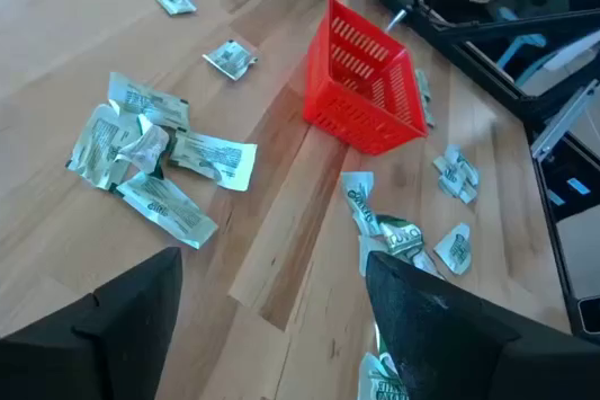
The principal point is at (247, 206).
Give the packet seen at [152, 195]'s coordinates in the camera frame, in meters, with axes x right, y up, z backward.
(-0.059, 0.007, -0.229)

